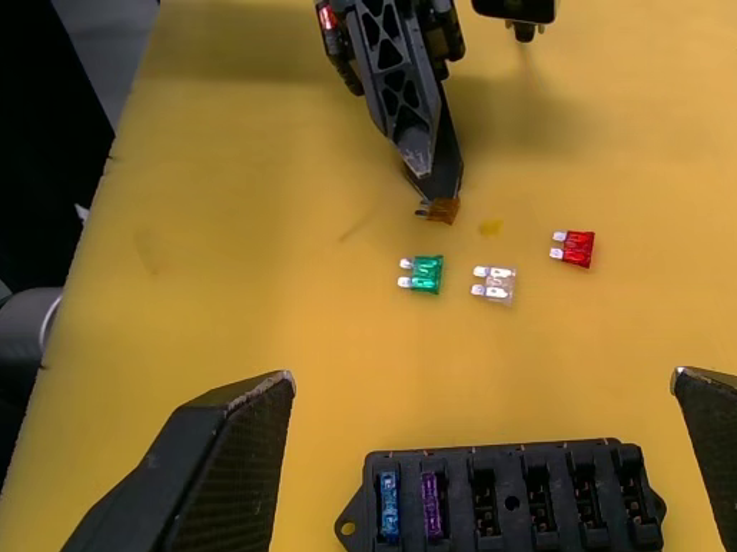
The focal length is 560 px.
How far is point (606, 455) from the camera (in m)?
0.180
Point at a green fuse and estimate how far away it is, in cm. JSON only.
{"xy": [427, 268], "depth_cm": 24.1}
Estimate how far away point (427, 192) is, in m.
0.261
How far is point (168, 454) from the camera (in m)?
0.067
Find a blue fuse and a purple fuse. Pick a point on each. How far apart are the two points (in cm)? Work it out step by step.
Blue fuse: pixel (388, 478), depth ≈ 17.2 cm
Purple fuse: pixel (430, 482), depth ≈ 17.2 cm
Gap in the image plane ≈ 1.3 cm
Depth gap = 17.2 − 17.2 = 0.0 cm
Total distance = √(gap in the image plane² + depth gap²) = √(1.3² + 0.0²) = 1.3 cm
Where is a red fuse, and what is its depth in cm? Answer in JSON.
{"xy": [576, 249], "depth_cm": 25.1}
